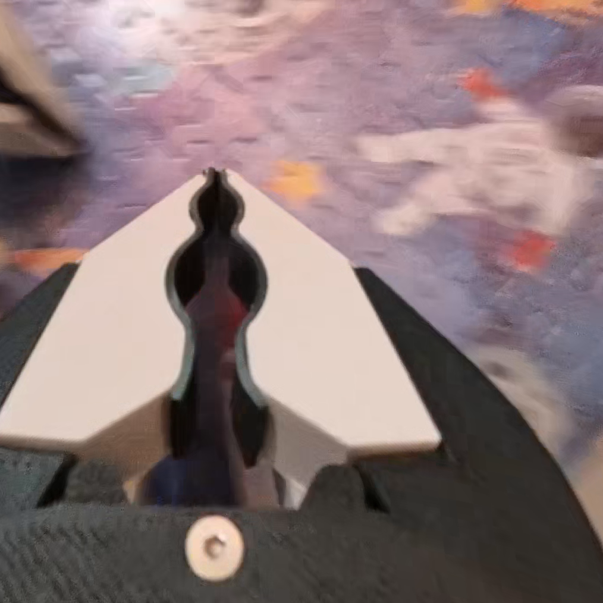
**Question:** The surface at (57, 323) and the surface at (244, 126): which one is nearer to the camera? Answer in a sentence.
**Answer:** Comparing how far the surface at (57, 323) and the surface at (244, 126) are from the camera, the nearer is the surface at (57, 323).

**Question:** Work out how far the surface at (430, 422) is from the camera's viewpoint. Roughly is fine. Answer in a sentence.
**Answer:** Seen from the camera, the surface at (430, 422) lies at a depth of 7 centimeters.

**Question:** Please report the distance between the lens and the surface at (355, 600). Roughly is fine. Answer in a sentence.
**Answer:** Along the camera's viewing axis, the surface at (355, 600) is 5 centimeters out.

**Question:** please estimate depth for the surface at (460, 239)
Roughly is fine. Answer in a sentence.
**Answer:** The photo places the surface at (460, 239) at a depth of 15 centimeters.

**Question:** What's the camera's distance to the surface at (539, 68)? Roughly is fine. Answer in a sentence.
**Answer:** The scene depth at the surface at (539, 68) is 16 centimeters.

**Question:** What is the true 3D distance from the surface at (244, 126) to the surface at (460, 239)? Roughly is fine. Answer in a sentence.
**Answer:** A straight line from the surface at (244, 126) to the surface at (460, 239) would be 8 centimeters long.

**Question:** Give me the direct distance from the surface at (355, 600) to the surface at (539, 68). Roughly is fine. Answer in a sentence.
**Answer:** A string stretched from the surface at (355, 600) to the surface at (539, 68) would measure 16 centimeters.

